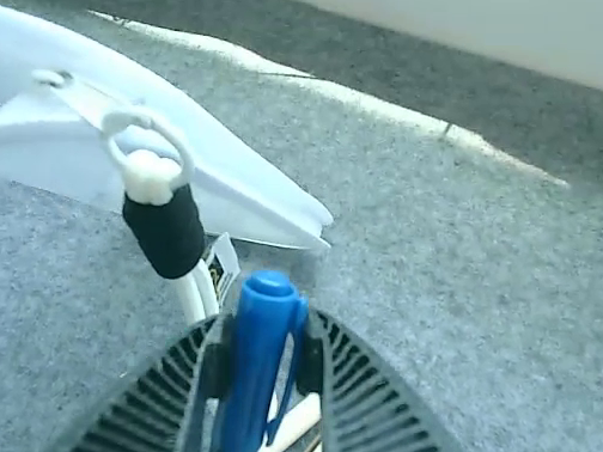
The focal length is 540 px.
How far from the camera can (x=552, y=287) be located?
12.05 inches

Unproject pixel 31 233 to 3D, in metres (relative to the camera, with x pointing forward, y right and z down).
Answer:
(0.342, -0.172, 0.005)

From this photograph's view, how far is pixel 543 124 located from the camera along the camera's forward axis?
39.3 cm

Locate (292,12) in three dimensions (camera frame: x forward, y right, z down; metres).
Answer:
(0.500, -0.008, -0.198)

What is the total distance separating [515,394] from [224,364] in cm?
19.7

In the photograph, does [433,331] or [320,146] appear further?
[320,146]

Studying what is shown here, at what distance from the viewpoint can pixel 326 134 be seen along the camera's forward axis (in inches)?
15.48

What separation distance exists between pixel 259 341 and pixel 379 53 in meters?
0.38

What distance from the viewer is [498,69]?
436mm

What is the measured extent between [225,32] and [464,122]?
22.7 centimetres

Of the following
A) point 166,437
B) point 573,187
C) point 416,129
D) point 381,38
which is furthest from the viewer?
point 381,38

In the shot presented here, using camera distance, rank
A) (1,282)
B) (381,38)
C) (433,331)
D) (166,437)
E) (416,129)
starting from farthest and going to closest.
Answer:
1. (381,38)
2. (416,129)
3. (1,282)
4. (433,331)
5. (166,437)

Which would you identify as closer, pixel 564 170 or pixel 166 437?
pixel 166 437

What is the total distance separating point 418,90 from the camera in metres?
0.42

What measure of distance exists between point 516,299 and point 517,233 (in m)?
0.05

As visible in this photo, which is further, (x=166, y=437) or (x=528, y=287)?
(x=528, y=287)

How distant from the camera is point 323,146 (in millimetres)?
385

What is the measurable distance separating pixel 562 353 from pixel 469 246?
3.03 inches

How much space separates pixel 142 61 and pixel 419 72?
231 mm

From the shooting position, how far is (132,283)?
1.034 feet

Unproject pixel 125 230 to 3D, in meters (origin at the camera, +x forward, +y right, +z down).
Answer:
(0.342, -0.112, 0.003)

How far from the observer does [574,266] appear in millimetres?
315

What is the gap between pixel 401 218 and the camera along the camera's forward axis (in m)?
0.34
